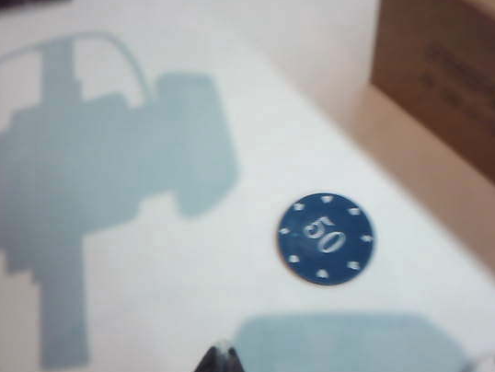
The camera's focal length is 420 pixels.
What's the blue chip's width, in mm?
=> 38 mm
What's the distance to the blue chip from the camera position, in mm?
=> 167 mm
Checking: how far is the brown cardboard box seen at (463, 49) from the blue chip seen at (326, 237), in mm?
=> 83 mm
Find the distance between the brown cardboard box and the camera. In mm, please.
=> 144 mm
